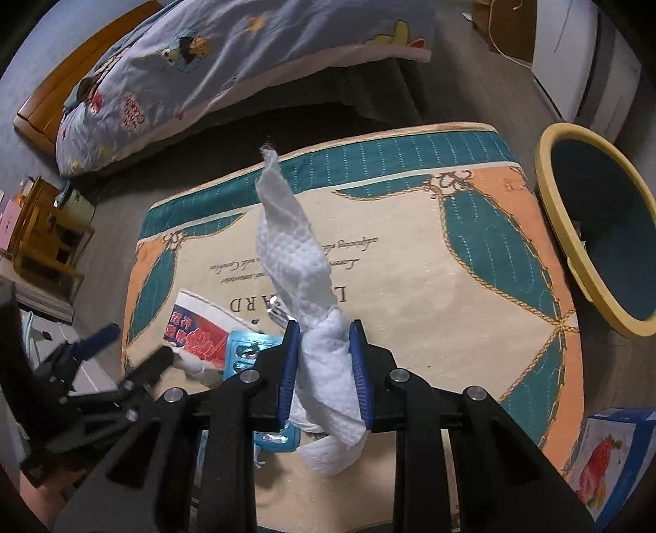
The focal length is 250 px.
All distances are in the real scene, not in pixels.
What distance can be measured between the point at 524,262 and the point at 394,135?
0.186m

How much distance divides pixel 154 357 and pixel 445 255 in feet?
0.764

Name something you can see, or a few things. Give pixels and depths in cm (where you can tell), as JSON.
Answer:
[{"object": "yellow-rimmed round bin", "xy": [552, 217]}, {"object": "long twisted white paper towel", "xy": [301, 263], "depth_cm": 11.0}, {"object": "teal-and-peach rug", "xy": [410, 267], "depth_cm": 19.2}]

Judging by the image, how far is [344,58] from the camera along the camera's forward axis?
268 millimetres

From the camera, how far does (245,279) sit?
0.233 meters

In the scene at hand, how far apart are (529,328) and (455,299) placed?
0.229 ft

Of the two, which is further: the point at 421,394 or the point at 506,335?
the point at 506,335

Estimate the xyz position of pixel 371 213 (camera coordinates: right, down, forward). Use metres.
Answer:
(0.042, -0.049, 0.219)

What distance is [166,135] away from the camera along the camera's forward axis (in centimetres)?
55.1

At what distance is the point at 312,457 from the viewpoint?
0.142 m

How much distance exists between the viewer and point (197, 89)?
396 mm

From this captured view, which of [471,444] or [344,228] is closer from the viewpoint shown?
[471,444]

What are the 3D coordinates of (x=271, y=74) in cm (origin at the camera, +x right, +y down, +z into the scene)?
(-9.1, -33.1, 32.9)

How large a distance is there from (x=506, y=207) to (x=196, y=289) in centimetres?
31.9

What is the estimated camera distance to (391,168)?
22.9cm

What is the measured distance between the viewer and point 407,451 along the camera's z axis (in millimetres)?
47

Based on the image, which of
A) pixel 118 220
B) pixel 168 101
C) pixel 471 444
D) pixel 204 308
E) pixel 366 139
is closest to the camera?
pixel 471 444

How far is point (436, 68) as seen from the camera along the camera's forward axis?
63.5 centimetres
